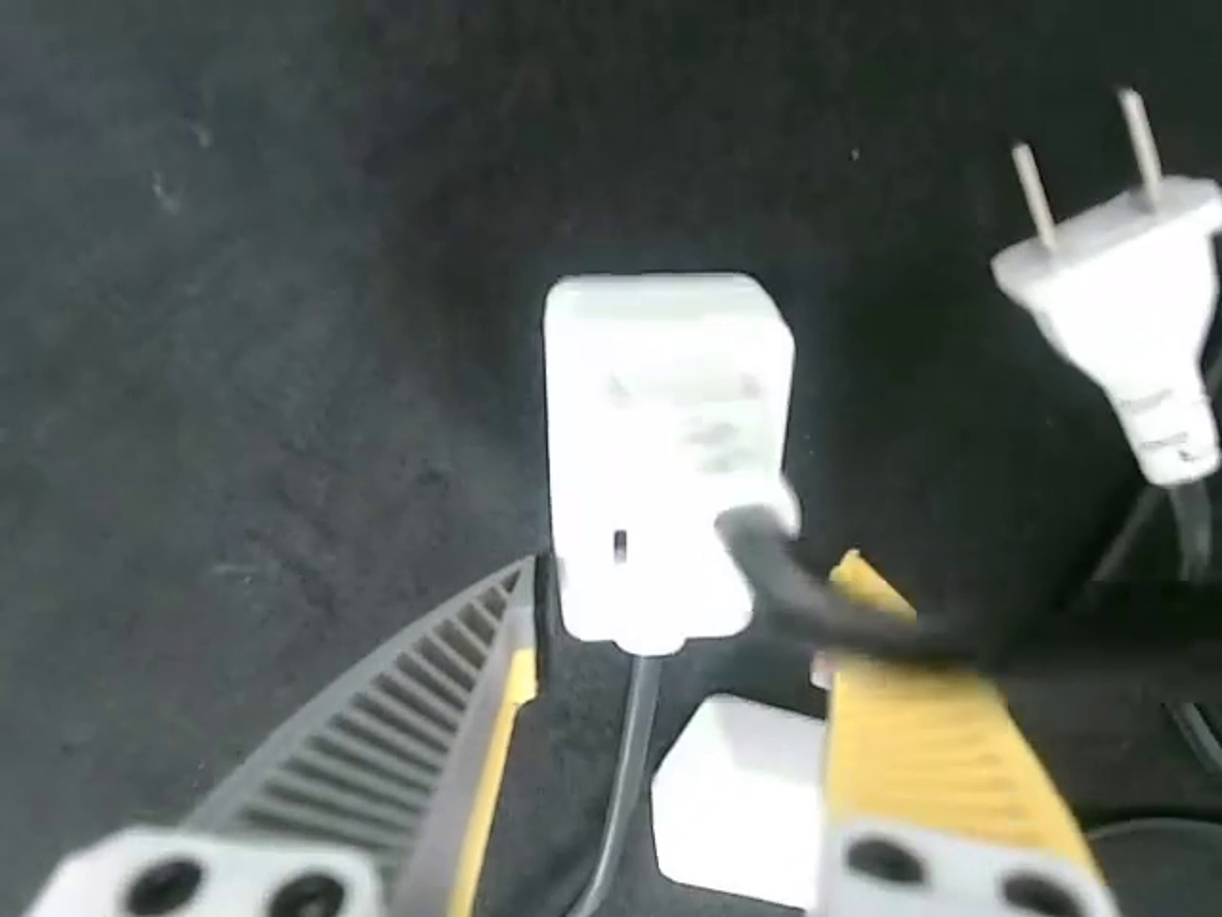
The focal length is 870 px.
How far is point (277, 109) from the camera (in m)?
0.103
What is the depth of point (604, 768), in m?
0.167
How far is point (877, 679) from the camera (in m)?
0.095
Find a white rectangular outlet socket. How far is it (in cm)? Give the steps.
Location: (659, 423)
Edges: (549, 484), (782, 477)
Size in the image = sqrt((782 - 549)^2 + (484 - 477)^2) = 233 px
Real size: about 2.9 cm
Depth = focal length * real size / size in the image = 870 * 2.9 / 233 = 10.8 cm
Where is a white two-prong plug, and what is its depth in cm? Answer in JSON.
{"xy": [1117, 287], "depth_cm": 10.6}
